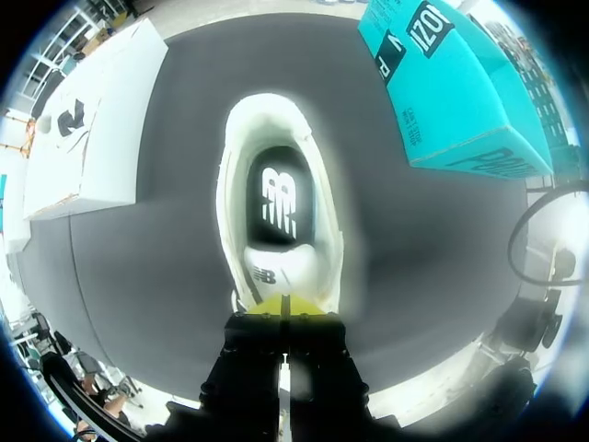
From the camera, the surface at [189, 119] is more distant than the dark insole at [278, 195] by 34 mm.
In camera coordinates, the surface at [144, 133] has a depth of 196 mm.
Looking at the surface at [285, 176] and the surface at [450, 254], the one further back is the surface at [450, 254].
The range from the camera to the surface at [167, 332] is 207 mm.
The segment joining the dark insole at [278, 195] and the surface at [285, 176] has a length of 18 mm.
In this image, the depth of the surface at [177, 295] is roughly 205 mm.
